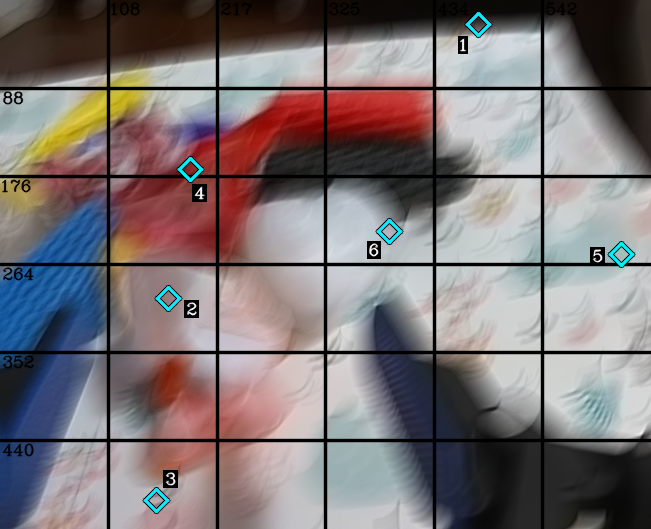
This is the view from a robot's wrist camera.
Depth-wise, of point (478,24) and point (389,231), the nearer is point (389,231).
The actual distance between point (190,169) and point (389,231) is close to 10.8 centimetres.
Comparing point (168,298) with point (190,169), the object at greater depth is point (190,169).
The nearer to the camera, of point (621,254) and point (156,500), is point (156,500).
